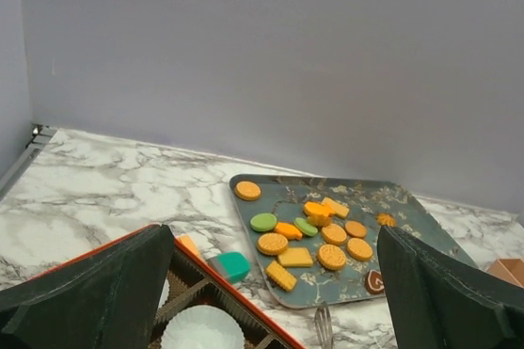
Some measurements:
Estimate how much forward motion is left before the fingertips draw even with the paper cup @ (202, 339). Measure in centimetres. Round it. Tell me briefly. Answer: Roughly 6 centimeters.
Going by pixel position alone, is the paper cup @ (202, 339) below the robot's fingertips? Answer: Yes.
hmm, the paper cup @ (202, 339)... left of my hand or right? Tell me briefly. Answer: Left, as far as I can tell.
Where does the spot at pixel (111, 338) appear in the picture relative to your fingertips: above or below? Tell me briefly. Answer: In the picture, the spot at pixel (111, 338) is below the fingertips.
